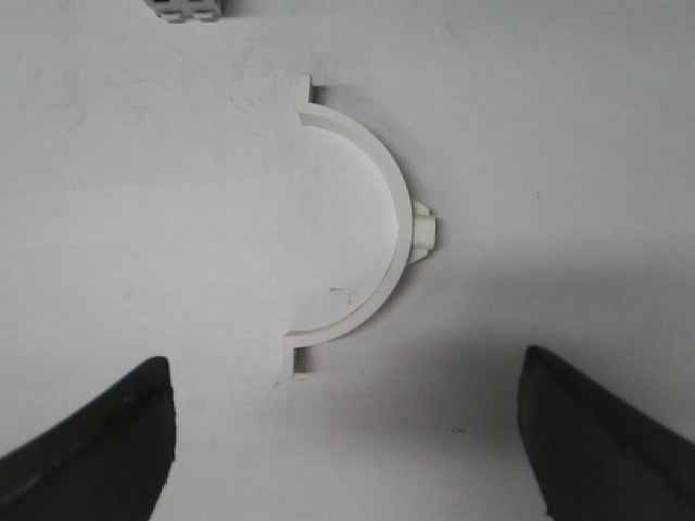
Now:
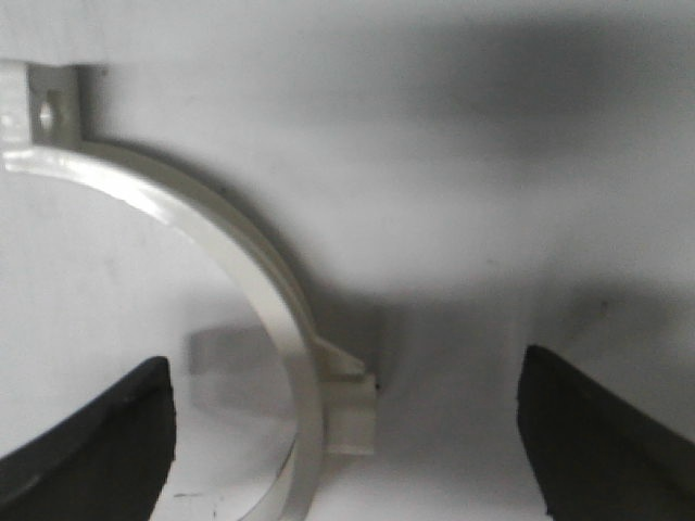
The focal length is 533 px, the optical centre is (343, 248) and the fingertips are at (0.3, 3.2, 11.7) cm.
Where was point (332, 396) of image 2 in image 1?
[416, 219]
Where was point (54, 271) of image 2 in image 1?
[290, 171]
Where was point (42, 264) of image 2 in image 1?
[285, 167]
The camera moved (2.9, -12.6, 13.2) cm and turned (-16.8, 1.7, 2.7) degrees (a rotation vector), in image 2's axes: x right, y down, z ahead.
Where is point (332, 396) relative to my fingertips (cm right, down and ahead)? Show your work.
Same point in image 1: (416, 219)
Lens distortion: small
With the camera's turn undone = (416, 219) rotated by (16.8, -1.7, -2.7) degrees = (399, 52)
Parallax in y = 52 - 396 = -344 px
Pixels from centre = 52 - 248 = -196 px
Depth = (focal length × move down - pixels from centre × move ahead) / parallax = (533 × (-12.6) - (-196) × 13.2) / (-344) = (-6715.8 - (-2587.2)) / (-344) = -4128.6 / (-344) = 12.0 cm
Right of the camera = (x - centre x) × depth / focal length = (332 - 343) × 12.0 / 533 = -0.2 cm
Down from the camera = (y - centre y) × depth / focal length = (396 - 248) × 12.0 / 533 = 3.3 cm
Offset = (right, down, depth) - fingertips = (-0.2, 3.3, 12.0) - (0.3, 3.2, 11.7) = (-0.5, 0.1, 0.3) cm
Between the fingers? yes
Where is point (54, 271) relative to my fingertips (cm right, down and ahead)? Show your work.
Same point in image 1: (290, 171)
Lens distortion: small
With the camera's turn undone = (290, 171) rotated by (16.8, -1.7, -2.7) degrees = (260, 2)
Parallax in y = 2 - 271 = -269 px
Pixels from centre = 2 - 248 = -246 px
Depth = (focal length × move down - pixels from centre × move ahead) / parallax = (533 × (-12.6) - (-246) × 13.2) / (-269) = (-6715.8 - (-3247.2)) / (-269) = -3468.6 / (-269) = 12.9 cm
Right of the camera = (x - centre x) × depth / focal length = (54 - 343) × 12.9 / 533 = -7.0 cm
Down from the camera = (y - centre y) × depth / focal length = (271 - 248) × 12.9 / 533 = 0.6 cm
Offset = (right, down, depth) - fingertips = (-7.0, 0.6, 12.9) - (0.3, 3.2, 11.7) = (-7.3, -2.6, 1.2) cm
Between the fingers? no
